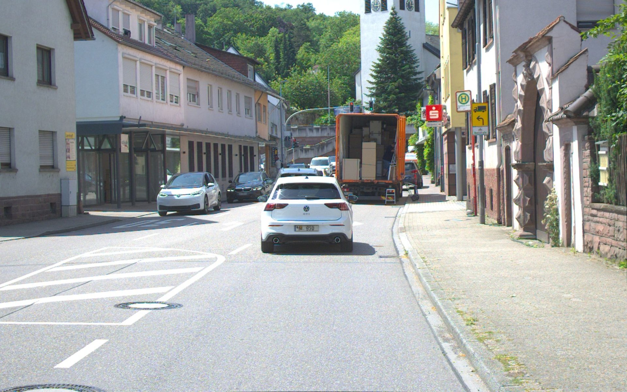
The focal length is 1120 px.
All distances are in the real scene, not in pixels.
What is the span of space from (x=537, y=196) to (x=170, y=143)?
3372 cm

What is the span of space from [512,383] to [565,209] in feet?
42.8

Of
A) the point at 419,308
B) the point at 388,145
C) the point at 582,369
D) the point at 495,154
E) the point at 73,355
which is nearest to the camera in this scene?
the point at 582,369

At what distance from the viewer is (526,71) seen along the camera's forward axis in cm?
2551

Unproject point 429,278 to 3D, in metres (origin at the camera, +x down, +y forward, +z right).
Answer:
(1.20, 15.76, 1.66)

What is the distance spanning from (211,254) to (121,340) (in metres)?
10.1

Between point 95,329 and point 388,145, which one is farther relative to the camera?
point 388,145

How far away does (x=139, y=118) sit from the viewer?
157 feet

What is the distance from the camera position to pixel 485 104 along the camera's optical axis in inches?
1396

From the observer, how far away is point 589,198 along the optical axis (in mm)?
17962

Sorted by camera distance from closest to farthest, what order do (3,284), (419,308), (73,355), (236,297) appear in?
(73,355)
(419,308)
(236,297)
(3,284)

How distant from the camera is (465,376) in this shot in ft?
27.8

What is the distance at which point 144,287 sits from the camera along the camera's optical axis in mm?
14929

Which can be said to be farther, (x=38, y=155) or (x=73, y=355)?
(x=38, y=155)

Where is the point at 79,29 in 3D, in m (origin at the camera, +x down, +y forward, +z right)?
(-5.93, 41.13, -8.54)

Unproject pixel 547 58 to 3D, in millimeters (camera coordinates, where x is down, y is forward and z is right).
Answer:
(-2660, 22471, 4739)

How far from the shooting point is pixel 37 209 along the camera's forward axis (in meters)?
36.9

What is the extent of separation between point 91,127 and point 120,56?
3.20m

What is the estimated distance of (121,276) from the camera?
643 inches

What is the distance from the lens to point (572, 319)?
10.7 m

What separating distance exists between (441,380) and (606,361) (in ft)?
4.09

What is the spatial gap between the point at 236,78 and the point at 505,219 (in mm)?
37766

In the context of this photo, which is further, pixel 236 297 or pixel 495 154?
pixel 495 154
